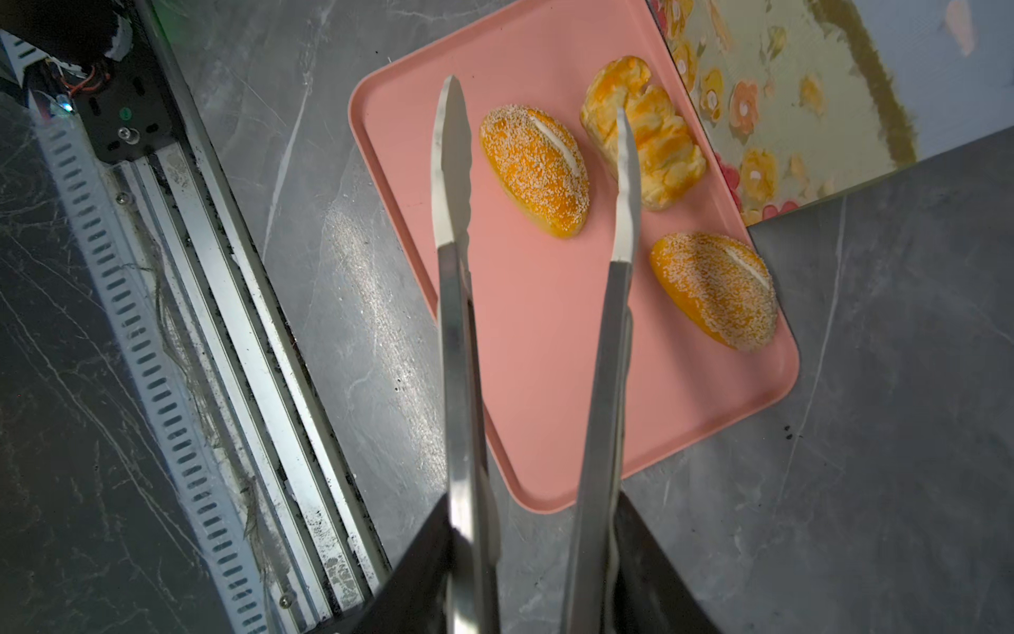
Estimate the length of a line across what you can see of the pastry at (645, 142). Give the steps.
Physical size: about 10.9 cm
Edges: (600, 71), (680, 196)
Size in pixels = sqrt((680 - 600)^2 + (196 - 71)^2) = 148 px
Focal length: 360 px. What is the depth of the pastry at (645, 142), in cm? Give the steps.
Depth = focal length * physical size / size in pixels = 360 * 10.9 / 148 = 26.5 cm
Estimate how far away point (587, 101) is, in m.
0.284
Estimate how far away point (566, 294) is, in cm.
31.4
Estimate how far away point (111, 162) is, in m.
0.307
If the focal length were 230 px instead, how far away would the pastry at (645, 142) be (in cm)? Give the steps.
Depth = focal length * physical size / size in pixels = 230 * 10.9 / 148 = 16.9 cm
